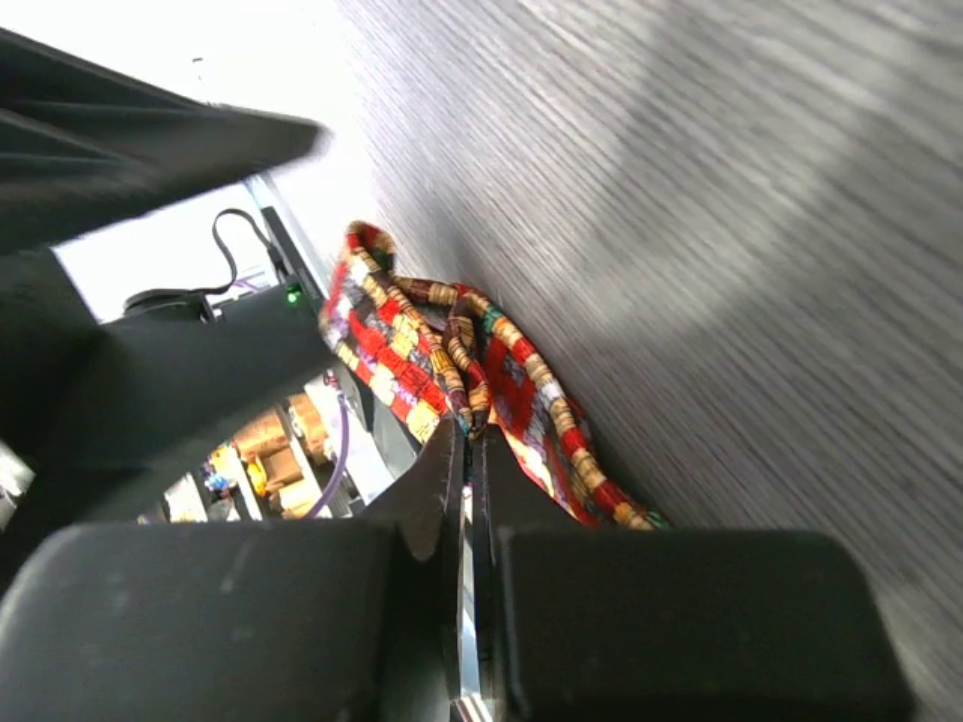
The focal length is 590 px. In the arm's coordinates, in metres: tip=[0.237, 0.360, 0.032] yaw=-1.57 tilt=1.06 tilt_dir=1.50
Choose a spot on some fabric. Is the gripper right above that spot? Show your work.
Fabric: pixel (429, 339)
Going straight down, the gripper lands at: (506, 416)
Gap right in the picture ≈ -0.016 m
Gap up in the picture ≈ 0.021 m
Picture right, in the arm's axes = (cos(yaw), sin(yaw)) = (cos(-1.57), sin(-1.57)) = (0.001, -1.000)
Picture up, in the arm's axes = (-sin(yaw), cos(yaw)) = (1.000, 0.001)
Move = gap right * picture right + gap up * picture up = -0.016 * (0.001, -1.000) + 0.021 * (1.000, 0.001) = (0.021, 0.016) m
New position = tip + move = (0.237, 0.360) + (0.021, 0.016) = (0.258, 0.376) m
Length of the move = sqrt(0.021^2 + 0.016^2) = 0.026 m
Lined up (within 0.02 m)? 0.026 >= 0.02, so no
